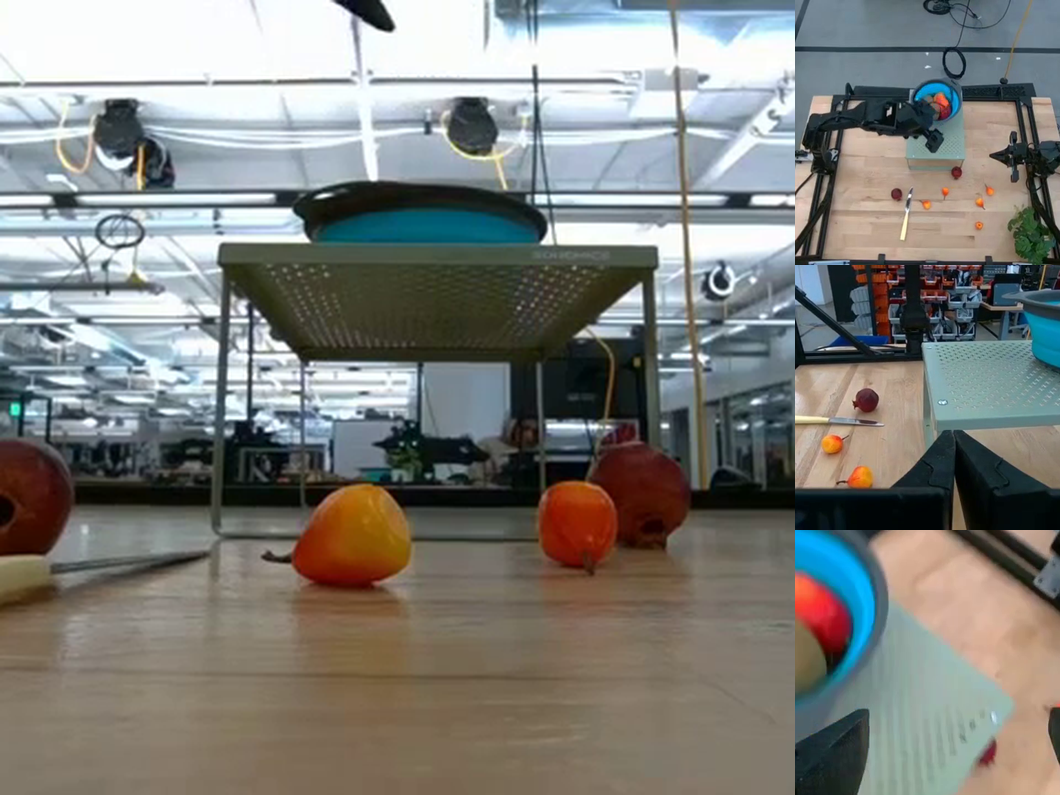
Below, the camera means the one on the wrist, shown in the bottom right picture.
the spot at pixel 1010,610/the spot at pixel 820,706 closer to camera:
The spot at pixel 820,706
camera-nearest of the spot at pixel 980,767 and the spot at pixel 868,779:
The spot at pixel 868,779
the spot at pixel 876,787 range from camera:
25cm
